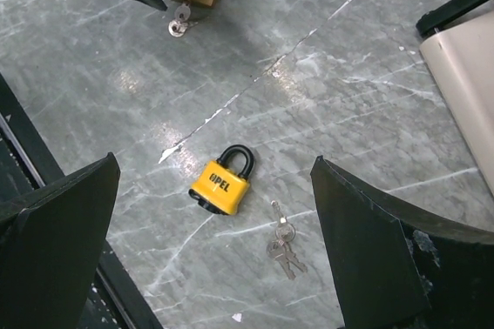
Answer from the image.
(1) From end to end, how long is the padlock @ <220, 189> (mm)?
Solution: approximately 70 mm
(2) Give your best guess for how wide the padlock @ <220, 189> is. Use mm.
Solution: approximately 44 mm
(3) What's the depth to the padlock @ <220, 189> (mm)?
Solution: approximately 322 mm
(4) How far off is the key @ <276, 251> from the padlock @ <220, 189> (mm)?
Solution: approximately 83 mm
